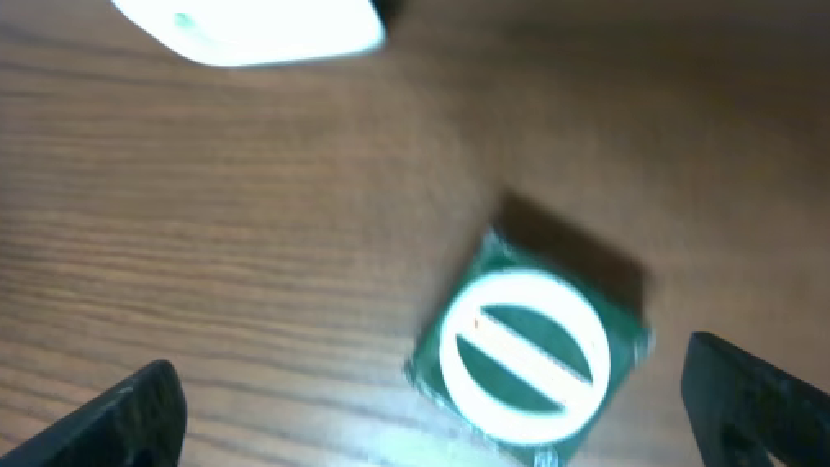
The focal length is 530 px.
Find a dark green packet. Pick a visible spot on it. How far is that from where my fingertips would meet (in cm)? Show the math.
Where the fingertips would meet: pixel (414, 396), depth ≈ 9.5 cm
Dark green packet: pixel (536, 343), depth ≈ 17.6 cm
Forward = object depth - fingertip depth = 17.6 - 9.5 = 8.1 cm
Right of the fingertips ≈ 4.0 cm
Down from the fingertips ≈ 1.3 cm
Straight-line distance = √(forward² + right² + down²) = √(8.1² + 4.0² + 1.3²) = 9.1 cm
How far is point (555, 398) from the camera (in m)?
0.173
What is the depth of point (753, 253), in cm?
18.8
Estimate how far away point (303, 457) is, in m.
0.221
